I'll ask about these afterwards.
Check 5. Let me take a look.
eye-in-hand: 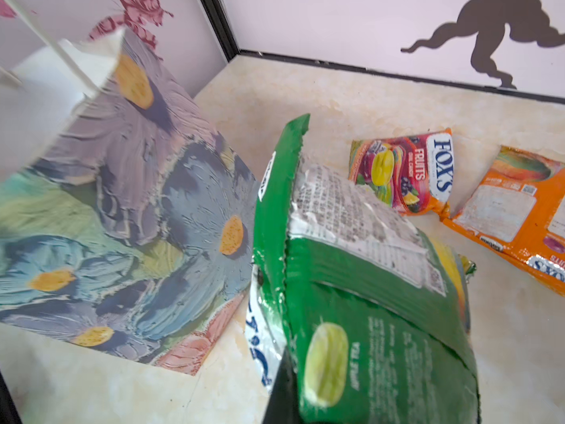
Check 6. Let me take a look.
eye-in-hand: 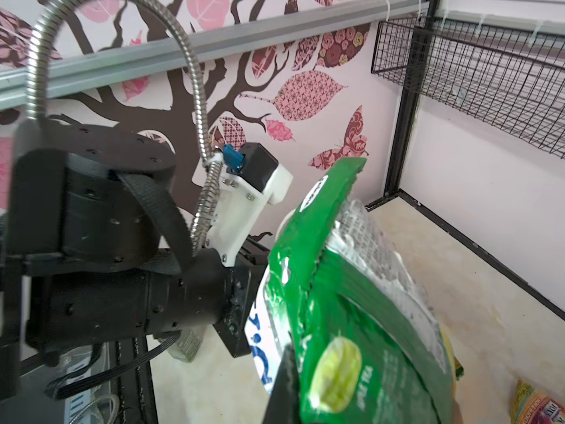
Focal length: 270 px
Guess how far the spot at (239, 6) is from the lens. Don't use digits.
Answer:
thirty-nine centimetres
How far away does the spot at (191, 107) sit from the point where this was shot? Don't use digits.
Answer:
forty-four centimetres
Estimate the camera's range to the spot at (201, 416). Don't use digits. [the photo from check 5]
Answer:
thirty centimetres
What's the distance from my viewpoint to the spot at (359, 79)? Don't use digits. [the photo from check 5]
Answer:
fifty-one centimetres
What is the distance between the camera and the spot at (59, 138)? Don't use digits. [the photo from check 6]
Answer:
thirteen centimetres
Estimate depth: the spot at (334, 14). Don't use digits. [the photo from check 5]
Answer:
fifty-one centimetres
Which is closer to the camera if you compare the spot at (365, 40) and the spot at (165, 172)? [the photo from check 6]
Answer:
the spot at (165, 172)
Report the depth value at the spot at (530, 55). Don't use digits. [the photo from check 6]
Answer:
forty-one centimetres
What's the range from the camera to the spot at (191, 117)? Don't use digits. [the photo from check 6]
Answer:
forty-five centimetres
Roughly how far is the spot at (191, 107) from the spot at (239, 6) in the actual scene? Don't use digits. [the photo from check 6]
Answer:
sixteen centimetres
